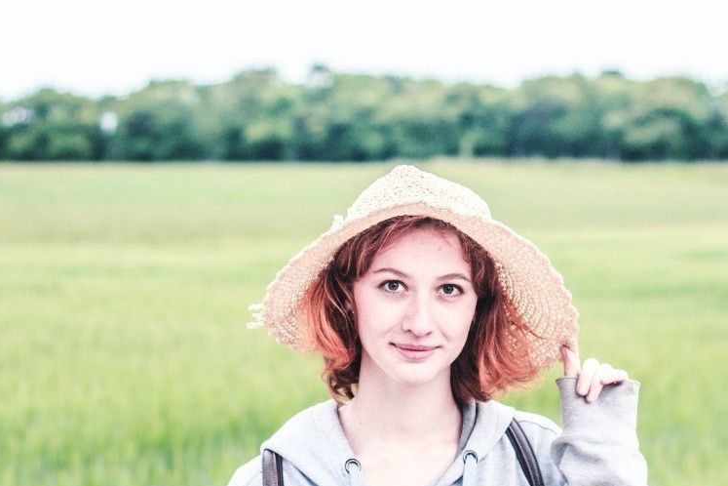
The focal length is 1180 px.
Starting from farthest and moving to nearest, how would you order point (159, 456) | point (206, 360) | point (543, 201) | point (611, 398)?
point (543, 201), point (206, 360), point (159, 456), point (611, 398)

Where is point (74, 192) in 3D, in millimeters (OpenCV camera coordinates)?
(-8773, -1512, 36073)

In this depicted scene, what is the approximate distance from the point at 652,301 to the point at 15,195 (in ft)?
79.5

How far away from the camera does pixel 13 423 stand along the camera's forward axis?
6469 mm

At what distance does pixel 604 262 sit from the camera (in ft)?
62.4

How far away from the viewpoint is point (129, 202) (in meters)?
33.8

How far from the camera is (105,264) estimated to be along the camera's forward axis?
1684 centimetres

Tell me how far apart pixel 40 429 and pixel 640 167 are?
6372 cm

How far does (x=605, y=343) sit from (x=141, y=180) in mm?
32750

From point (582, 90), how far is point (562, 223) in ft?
153

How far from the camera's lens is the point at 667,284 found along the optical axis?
51.3 feet

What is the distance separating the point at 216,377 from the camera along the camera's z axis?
7.67 meters

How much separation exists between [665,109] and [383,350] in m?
75.9

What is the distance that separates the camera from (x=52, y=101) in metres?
58.1

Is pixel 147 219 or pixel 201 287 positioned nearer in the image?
pixel 201 287

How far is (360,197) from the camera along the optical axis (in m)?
1.91

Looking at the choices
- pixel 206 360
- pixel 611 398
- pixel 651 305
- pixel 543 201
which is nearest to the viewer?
pixel 611 398

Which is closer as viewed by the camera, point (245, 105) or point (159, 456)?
point (159, 456)

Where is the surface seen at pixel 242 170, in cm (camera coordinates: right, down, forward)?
(-492, -293, 4793)

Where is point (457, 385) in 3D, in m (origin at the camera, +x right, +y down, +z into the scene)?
(0.16, 0.24, 2.00)

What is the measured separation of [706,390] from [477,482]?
21.2ft

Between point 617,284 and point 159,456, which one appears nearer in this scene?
point 159,456

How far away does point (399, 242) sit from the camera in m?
1.82
